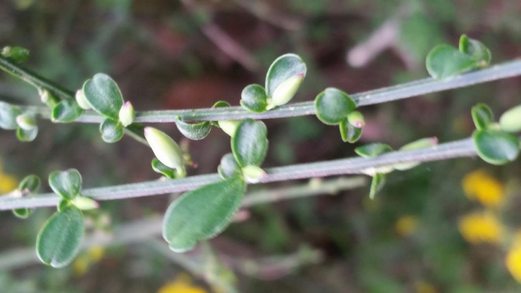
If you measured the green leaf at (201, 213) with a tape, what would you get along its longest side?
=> My estimate is 1.3 centimetres.
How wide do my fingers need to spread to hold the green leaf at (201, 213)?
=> It's about 0.7 centimetres across.
